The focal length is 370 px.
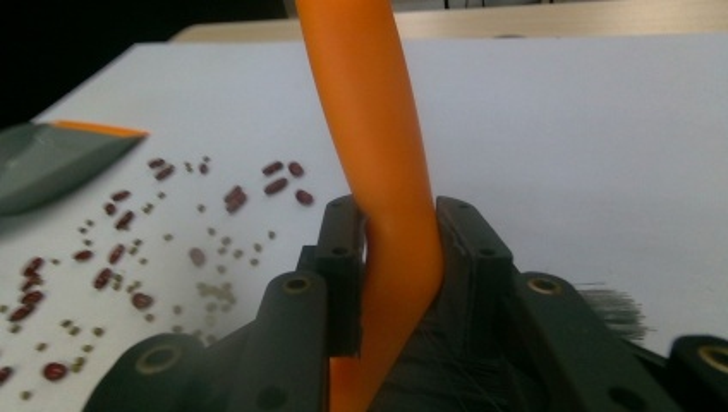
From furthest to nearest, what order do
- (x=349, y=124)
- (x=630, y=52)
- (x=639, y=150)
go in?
1. (x=630, y=52)
2. (x=639, y=150)
3. (x=349, y=124)

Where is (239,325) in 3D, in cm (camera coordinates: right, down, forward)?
(-6.6, 6.4, 19.9)

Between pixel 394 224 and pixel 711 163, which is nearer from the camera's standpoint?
pixel 394 224

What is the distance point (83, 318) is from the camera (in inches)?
9.18

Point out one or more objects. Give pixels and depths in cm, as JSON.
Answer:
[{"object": "handle", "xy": [378, 170], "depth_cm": 8.3}]

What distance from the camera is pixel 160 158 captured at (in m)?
0.33

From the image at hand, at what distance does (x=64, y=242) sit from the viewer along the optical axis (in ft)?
0.95

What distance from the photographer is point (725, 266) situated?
156 mm

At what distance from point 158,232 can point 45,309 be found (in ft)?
0.28

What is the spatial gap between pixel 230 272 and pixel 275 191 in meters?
0.07

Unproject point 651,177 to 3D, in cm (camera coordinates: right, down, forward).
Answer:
(15.1, -1.5, 19.2)

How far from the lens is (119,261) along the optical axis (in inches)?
10.19

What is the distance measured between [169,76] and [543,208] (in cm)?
45.7

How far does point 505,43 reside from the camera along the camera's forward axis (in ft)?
1.01

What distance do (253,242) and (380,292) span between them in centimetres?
16.6

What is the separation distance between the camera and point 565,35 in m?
0.32

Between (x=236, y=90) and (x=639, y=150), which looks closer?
(x=639, y=150)

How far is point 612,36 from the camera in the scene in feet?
0.91
